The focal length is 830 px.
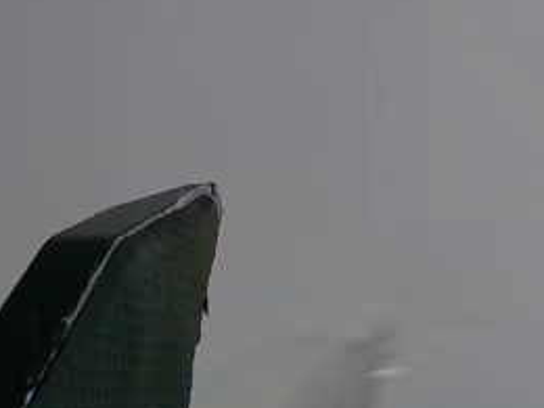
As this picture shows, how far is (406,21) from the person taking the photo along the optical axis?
2.322 ft

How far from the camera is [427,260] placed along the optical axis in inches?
28.45

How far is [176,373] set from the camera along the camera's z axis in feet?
0.31

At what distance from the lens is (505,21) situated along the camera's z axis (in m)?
0.70

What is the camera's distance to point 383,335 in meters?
0.73

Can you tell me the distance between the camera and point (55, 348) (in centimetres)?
6.8

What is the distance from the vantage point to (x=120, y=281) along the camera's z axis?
0.08 metres

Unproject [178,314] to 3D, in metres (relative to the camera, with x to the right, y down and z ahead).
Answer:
(-0.009, 0.012, 0.094)

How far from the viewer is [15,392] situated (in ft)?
0.21

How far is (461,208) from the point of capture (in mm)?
717
